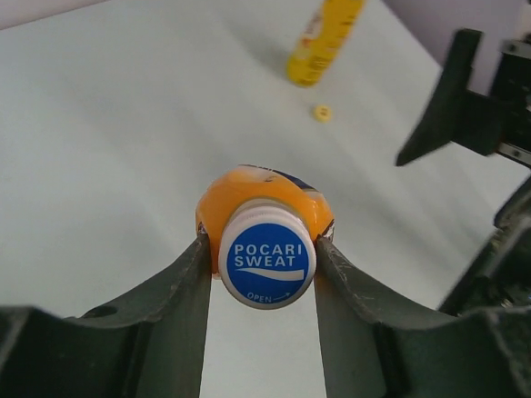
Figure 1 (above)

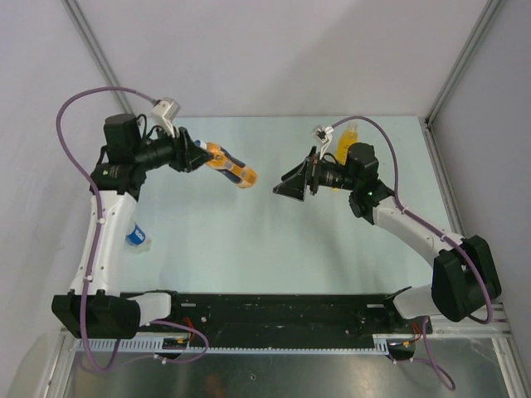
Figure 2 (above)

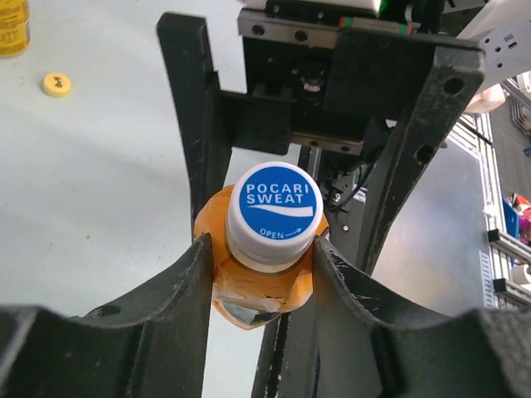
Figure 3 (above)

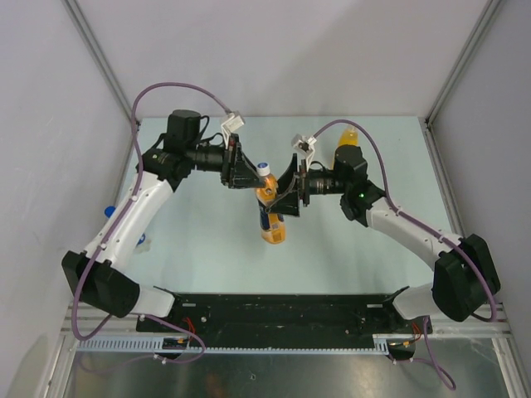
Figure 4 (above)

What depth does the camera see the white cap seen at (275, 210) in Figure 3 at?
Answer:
about 12.0 cm
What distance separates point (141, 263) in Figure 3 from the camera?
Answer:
about 42.7 cm
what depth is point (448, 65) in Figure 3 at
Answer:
about 14.0 cm
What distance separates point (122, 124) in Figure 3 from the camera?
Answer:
about 47.7 cm
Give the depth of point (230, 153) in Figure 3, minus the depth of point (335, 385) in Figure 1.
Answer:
14.2 cm
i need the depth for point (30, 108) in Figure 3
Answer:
about 42.6 cm
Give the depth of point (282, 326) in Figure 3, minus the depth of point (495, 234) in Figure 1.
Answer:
-16.5 cm
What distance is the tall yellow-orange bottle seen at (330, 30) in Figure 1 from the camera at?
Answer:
about 51.3 cm
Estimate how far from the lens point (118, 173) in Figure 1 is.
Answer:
about 46.9 cm
